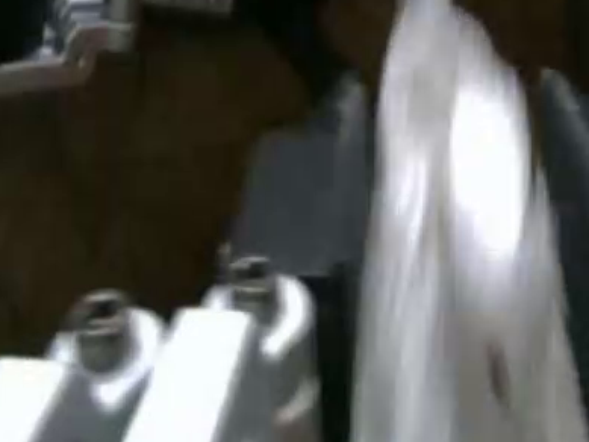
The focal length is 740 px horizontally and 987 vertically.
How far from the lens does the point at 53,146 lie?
0.796 feet

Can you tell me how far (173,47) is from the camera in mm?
243

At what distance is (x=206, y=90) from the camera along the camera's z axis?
0.250 meters

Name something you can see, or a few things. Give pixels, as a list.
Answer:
- crumpled white tissue [448,268]

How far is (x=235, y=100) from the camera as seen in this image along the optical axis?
0.253 meters

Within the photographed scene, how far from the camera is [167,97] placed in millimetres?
249
